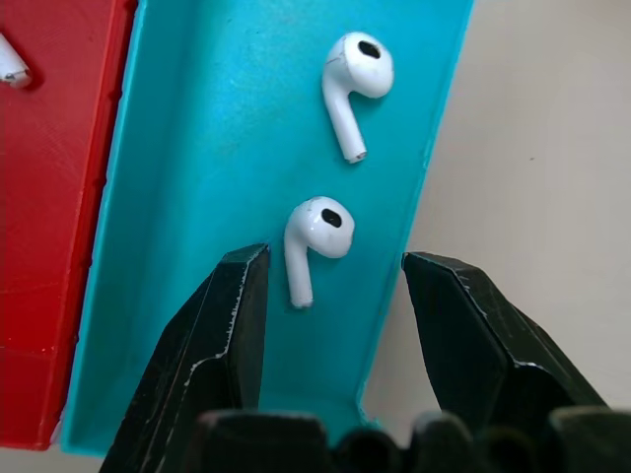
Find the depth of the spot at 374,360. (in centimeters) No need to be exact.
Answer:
12 centimeters
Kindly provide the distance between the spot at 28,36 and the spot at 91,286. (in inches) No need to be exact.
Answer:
3 inches
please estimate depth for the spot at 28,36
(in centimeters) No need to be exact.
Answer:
10 centimeters
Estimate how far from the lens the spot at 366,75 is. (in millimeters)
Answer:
102 millimeters
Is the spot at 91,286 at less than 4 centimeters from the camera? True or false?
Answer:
False
